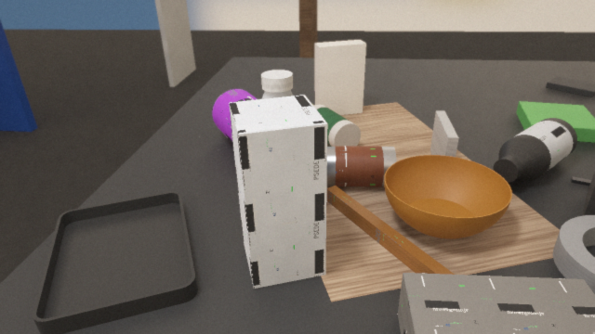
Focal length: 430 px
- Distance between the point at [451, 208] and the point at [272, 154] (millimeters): 255
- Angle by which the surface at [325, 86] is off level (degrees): 90
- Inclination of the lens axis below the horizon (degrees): 29
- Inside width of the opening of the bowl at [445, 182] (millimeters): 126
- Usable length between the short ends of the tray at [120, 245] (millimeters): 161
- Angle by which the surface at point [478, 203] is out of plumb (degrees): 44
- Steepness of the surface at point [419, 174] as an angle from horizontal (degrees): 61
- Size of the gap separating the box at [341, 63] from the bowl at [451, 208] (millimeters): 263
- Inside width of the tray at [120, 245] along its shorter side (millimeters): 126
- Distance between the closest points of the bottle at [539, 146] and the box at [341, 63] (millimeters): 261
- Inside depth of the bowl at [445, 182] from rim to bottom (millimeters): 44
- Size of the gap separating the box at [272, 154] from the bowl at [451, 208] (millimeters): 83
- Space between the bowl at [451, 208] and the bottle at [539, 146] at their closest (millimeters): 46
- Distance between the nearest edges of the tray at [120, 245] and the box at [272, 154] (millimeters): 50
